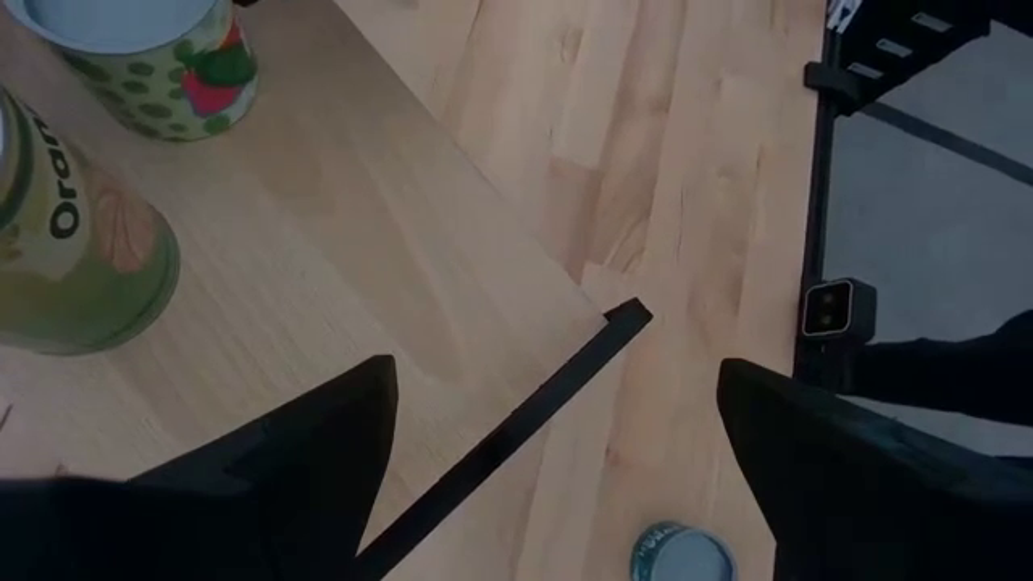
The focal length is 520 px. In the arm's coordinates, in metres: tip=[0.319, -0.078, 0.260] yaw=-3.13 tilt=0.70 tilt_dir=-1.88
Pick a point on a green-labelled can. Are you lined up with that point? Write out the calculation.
Green-labelled can: at (87, 241)
Spot straight below the gripper: (474, 423)
Gap right in the image ≈ -0.120 m
Gap up in the image ≈ 0.044 m
Image right, in the arm's axes = (cos(yaw), sin(yaw)) = (cos(-3.13), sin(-3.13)) = (-1.000, -0.012)
Image up, in the arm's axes = (-sin(yaw), cos(yaw)) = (0.012, -1.000)
Move = gap right × image right + gap up × image up = -0.120 × (-1.000, -0.012) + 0.044 × (0.012, -1.000) = (0.121, -0.043) m
New position = tip + move = (0.319, -0.078) + (0.121, -0.043) = (0.440, -0.121) m
Distance to move = √(0.121² + (-0.043)²) = 0.128 m
Lined up (within 0.02 m)? 0.128 ≥ 0.02, so no
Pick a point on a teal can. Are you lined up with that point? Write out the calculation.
Teal can: at (680, 554)
Spot straight below the gripper: (474, 423)
Gap right in the image ≈ 0.162 m
Gap up in the image ≈ -0.076 m
Image right, in the arm's axes = (cos(yaw), sin(yaw)) = (cos(-3.13), sin(-3.13)) = (-1.000, -0.012)
Image up, in the arm's axes = (-sin(yaw), cos(yaw)) = (0.012, -1.000)
Move = gap right × image right + gap up × image up = 0.162 × (-1.000, -0.012) + (-0.076) × (0.012, -1.000) = (-0.163, 0.074) m
New position = tip + move = (0.319, -0.078) + (-0.163, 0.074) = (0.156, -0.004) m
Distance to move = √((-0.163)² + 0.074²) = 0.179 m
Lined up (within 0.02 m)? 0.179 ≥ 0.02, so no
